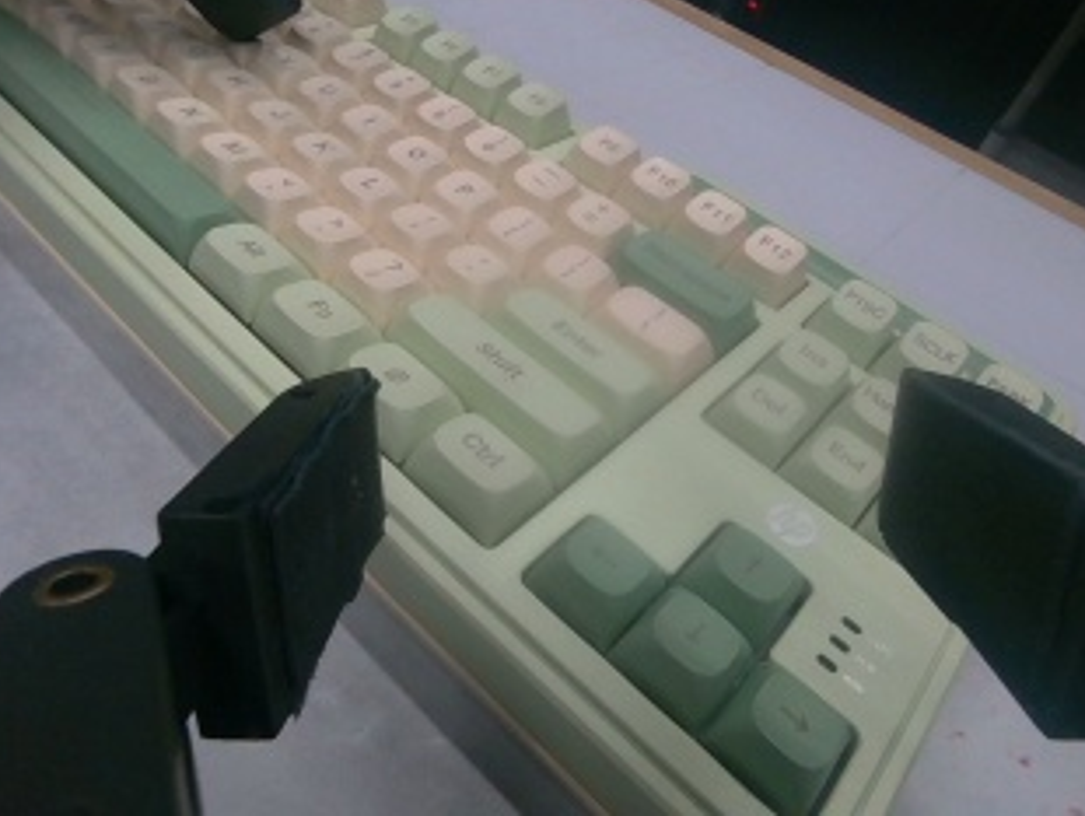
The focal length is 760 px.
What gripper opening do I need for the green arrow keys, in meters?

0.017 m.

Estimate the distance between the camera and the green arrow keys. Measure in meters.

0.122 m.

